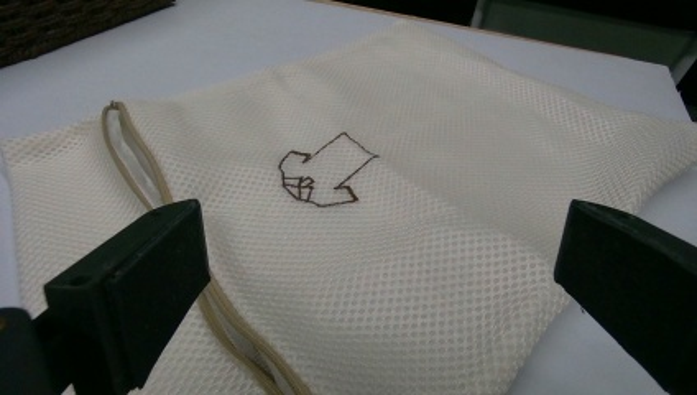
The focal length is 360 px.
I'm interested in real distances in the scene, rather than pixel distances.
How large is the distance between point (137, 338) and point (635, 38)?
167.5 centimetres

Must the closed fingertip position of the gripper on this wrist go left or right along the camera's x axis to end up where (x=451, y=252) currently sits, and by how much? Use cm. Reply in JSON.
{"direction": "right", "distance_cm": 4.1}

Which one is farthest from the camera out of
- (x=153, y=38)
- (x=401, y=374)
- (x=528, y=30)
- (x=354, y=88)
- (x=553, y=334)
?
(x=528, y=30)

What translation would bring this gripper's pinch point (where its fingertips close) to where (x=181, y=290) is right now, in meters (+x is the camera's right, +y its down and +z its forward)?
(-0.046, 0.014, -0.033)

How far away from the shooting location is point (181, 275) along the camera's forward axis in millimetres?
79

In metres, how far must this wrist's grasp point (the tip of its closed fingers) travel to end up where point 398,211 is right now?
0.093

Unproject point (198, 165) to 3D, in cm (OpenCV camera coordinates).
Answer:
(-9.0, -1.9, 21.5)

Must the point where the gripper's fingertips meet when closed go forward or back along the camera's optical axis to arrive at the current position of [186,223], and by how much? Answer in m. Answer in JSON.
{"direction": "back", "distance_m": 0.031}

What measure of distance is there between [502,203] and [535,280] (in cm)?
6.5

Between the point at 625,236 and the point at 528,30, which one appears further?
the point at 528,30

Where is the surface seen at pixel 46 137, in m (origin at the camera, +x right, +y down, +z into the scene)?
(-0.202, -0.040, 0.238)

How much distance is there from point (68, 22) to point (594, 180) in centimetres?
47.9

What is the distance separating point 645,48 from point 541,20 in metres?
0.356

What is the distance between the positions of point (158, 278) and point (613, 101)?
14.70 inches

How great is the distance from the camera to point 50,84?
0.304 m

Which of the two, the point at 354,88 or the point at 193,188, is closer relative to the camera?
the point at 193,188

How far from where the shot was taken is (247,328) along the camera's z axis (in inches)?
5.79

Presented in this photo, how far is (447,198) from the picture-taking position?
0.694 feet

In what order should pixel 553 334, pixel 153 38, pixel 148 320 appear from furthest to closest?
1. pixel 153 38
2. pixel 553 334
3. pixel 148 320

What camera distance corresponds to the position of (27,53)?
33.1 cm

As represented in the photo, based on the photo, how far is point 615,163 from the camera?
0.755ft

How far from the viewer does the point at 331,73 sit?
1.042 feet

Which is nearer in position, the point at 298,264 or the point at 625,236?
the point at 625,236

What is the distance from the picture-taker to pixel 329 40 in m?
0.380

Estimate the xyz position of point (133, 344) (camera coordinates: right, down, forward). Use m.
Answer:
(-0.038, 0.026, 0.063)

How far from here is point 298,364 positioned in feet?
0.458
